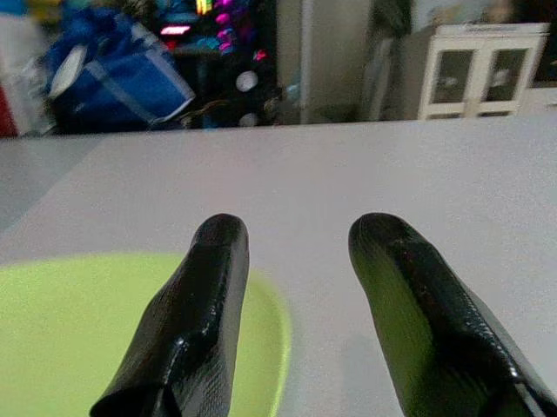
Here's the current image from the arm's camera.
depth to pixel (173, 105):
77 cm
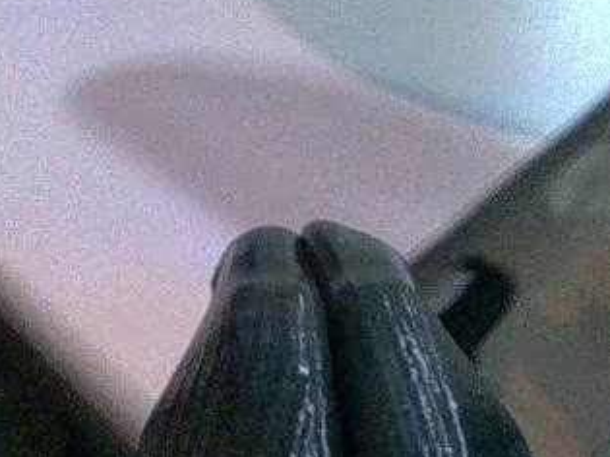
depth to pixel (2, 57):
26 cm
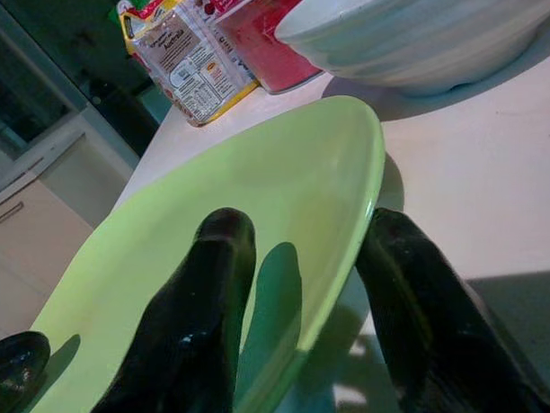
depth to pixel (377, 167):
12 cm
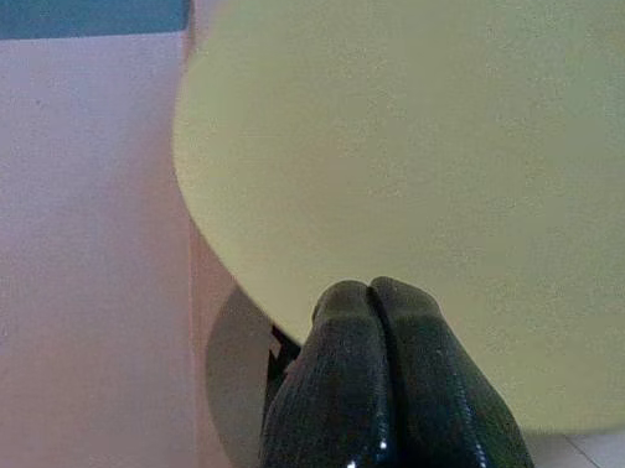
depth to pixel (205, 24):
41 cm
